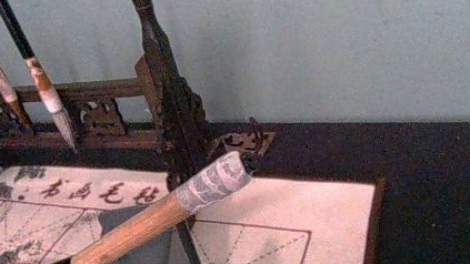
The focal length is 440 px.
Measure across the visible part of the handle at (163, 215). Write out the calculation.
Real size ≈ 1.3 cm
Edge pixels: (156, 202), (170, 227)
Size in pixels = sqrt((170 - 156)^2 + (227 - 202)^2) = 29 px
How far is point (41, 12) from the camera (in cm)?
45.1
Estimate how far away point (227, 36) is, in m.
0.400
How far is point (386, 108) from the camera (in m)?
0.394
